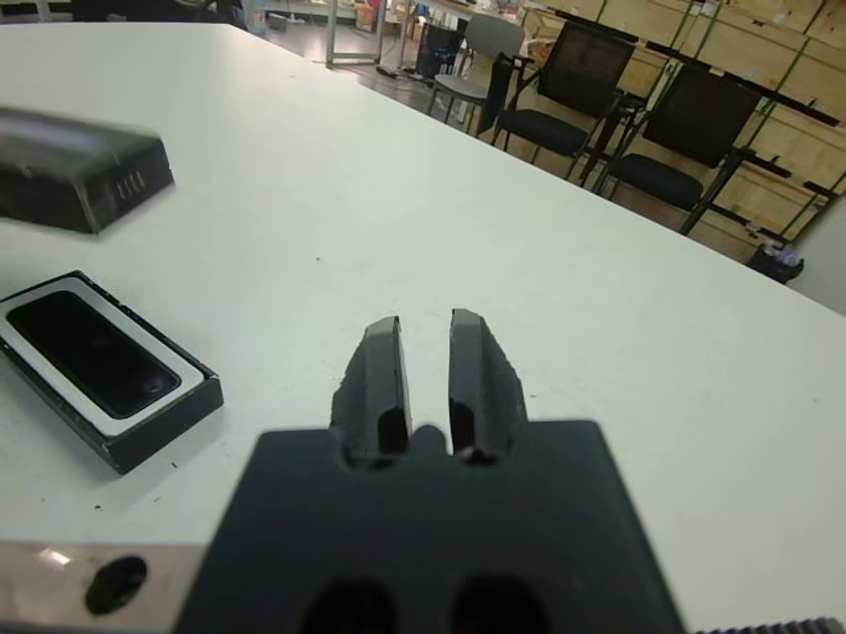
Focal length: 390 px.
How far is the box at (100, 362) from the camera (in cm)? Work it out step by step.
Physical size ≈ 5.1 cm
Opposite edges: (54, 409), (143, 320)
Apparent size = √((143 − 54)² + (409 − 320)²) = 126 px
Depth = focal length × physical size / apparent size = 390 × 5.1 / 126 = 15.8 cm
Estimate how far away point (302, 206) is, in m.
0.340
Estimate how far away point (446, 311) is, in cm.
28.7
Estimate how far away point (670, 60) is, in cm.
205.2
